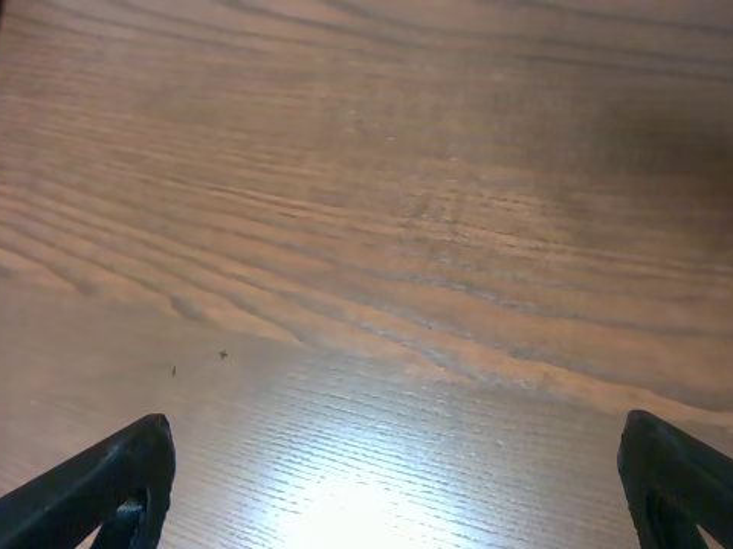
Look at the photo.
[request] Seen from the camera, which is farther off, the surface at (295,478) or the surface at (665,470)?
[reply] the surface at (295,478)
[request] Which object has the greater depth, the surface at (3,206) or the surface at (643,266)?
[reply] the surface at (3,206)
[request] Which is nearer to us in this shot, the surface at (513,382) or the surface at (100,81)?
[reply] the surface at (513,382)
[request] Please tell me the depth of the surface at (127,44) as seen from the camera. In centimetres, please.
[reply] about 38.1 centimeters
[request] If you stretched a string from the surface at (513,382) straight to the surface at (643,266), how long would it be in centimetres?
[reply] about 9.5 centimeters
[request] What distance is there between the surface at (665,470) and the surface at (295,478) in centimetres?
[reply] about 26.3 centimeters
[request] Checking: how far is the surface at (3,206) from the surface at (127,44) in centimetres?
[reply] about 15.8 centimeters
